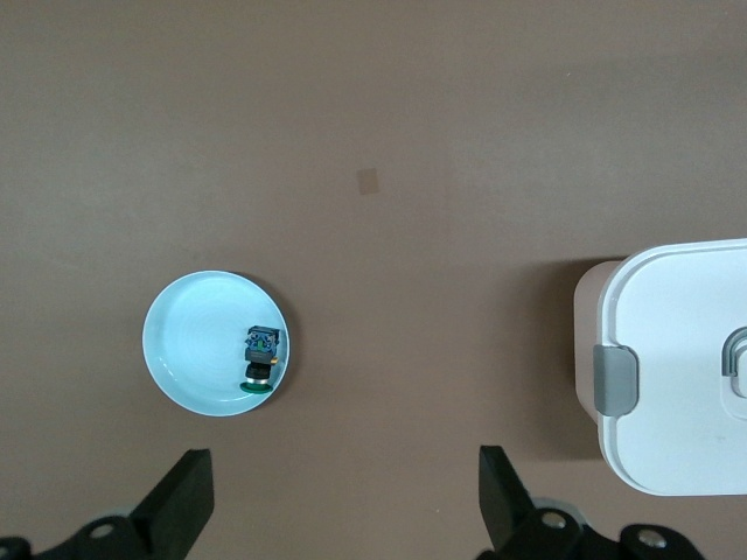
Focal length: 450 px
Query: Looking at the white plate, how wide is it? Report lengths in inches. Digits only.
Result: 7.2
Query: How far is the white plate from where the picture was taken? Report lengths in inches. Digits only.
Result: 22.5
